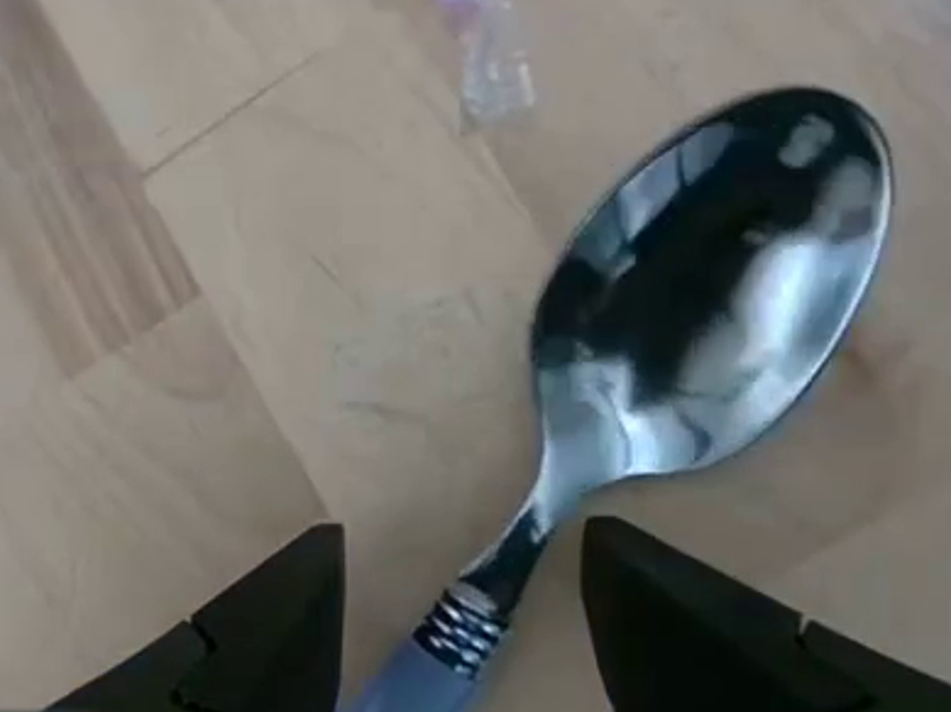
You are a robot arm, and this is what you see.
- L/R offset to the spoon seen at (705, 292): 2.6 cm to the right
